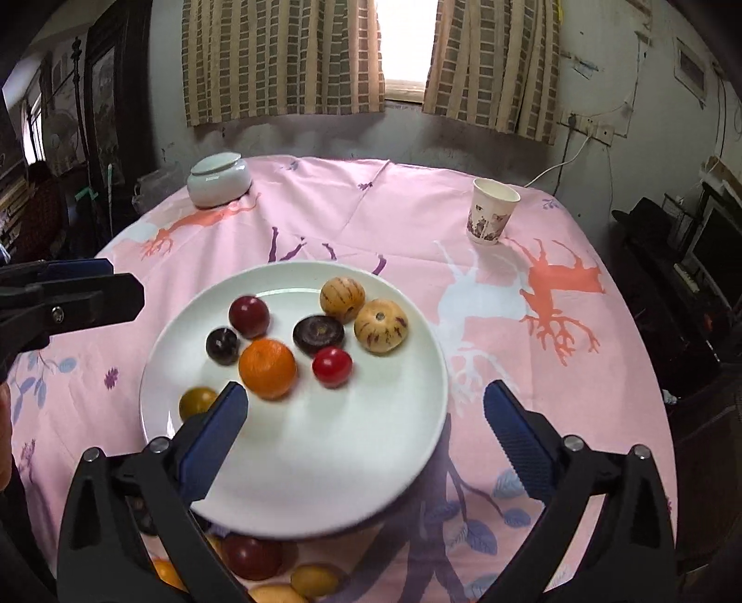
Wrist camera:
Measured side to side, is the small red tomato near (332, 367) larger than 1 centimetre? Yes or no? Yes.
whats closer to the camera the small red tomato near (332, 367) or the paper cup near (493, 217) The small red tomato.
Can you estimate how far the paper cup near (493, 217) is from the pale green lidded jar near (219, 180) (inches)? 18.6 inches.
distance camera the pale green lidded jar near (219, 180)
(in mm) 447 millimetres.
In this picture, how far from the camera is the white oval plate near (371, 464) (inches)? 6.9 inches.
